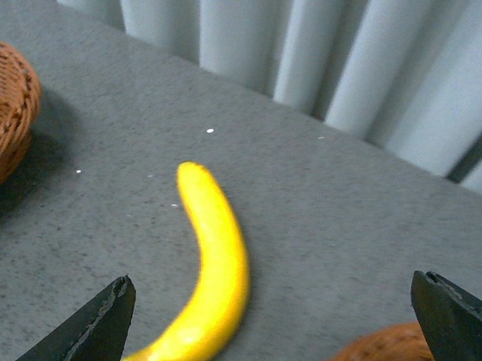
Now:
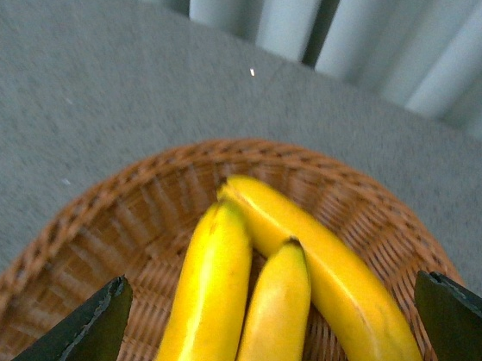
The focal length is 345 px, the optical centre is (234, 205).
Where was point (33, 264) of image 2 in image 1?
out of view
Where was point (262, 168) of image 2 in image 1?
hidden
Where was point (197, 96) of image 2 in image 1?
[349, 219]
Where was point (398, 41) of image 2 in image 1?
out of view
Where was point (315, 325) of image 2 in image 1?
out of view
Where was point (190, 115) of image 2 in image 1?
[347, 244]
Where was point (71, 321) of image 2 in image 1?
on the gripper
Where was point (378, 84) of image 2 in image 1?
out of view
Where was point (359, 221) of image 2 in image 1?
out of view
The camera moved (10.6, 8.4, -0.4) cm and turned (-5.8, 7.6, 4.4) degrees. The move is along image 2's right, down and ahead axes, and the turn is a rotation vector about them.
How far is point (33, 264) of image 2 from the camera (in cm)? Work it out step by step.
Same point in image 1: out of view, so can't triangulate
Depth: about 17.7 cm
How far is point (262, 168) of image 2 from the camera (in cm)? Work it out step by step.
Same point in image 1: hidden, so can't triangulate
Depth: about 24.0 cm
